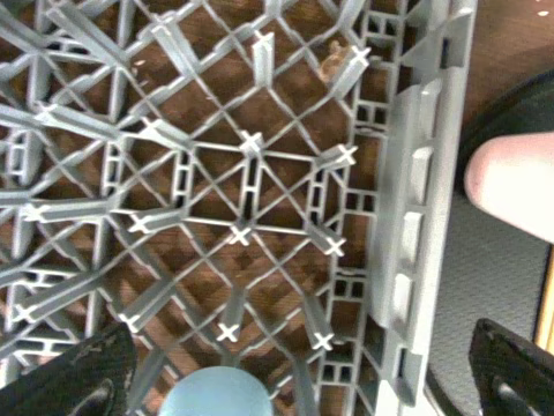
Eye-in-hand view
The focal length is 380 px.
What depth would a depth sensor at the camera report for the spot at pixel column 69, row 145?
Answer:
The distance from the camera to the spot at pixel column 69, row 145 comes out to 283 millimetres.
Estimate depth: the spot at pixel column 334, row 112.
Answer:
Looking through the camera, the spot at pixel column 334, row 112 is about 287 millimetres away.
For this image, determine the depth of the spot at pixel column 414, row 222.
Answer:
From the viewpoint of this photo, the spot at pixel column 414, row 222 is 234 millimetres away.
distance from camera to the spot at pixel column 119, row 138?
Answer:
Measured from the camera, the spot at pixel column 119, row 138 is 279 millimetres away.
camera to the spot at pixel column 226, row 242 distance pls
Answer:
The camera depth at the spot at pixel column 226, row 242 is 285 millimetres.
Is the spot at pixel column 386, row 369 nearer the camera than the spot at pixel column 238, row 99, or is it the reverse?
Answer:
Between the spot at pixel column 386, row 369 and the spot at pixel column 238, row 99, the one that comes first in depth is the spot at pixel column 386, row 369.
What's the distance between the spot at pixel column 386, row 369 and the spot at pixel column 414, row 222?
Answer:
The vector from the spot at pixel column 386, row 369 to the spot at pixel column 414, row 222 has a length of 97 millimetres.
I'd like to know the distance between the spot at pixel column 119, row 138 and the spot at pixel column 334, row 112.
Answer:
Taking depth into account, the spot at pixel column 119, row 138 and the spot at pixel column 334, row 112 are 159 millimetres apart.
